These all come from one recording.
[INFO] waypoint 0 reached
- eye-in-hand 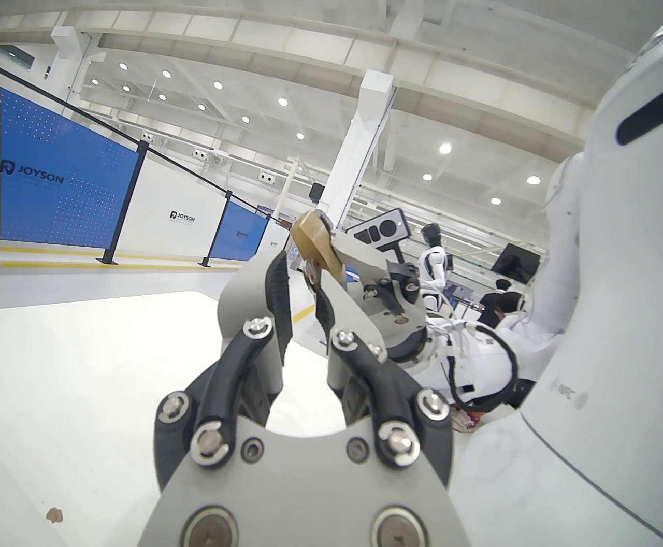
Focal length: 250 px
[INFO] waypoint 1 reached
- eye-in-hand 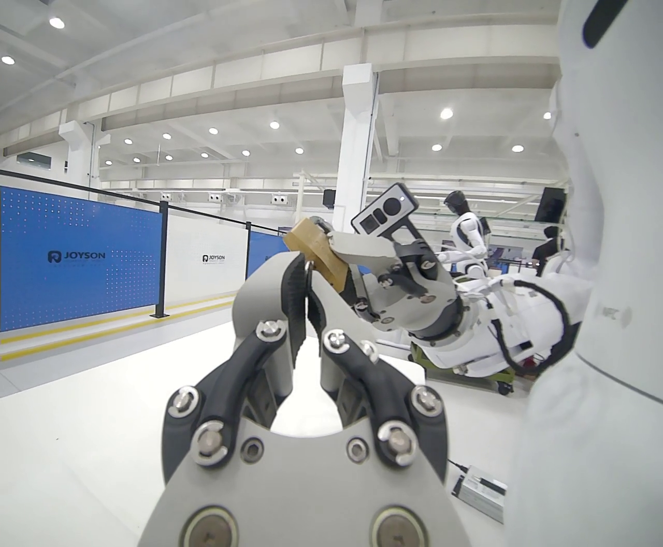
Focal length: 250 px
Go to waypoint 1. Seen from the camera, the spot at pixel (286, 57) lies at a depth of 20.9 ft.
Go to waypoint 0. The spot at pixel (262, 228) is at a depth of 15.2 ft.
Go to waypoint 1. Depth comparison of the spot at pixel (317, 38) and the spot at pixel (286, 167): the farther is the spot at pixel (286, 167).
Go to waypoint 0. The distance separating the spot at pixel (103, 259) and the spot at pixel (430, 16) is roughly 27.1 ft.
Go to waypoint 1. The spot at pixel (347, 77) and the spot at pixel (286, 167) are 11.9 ft apart.
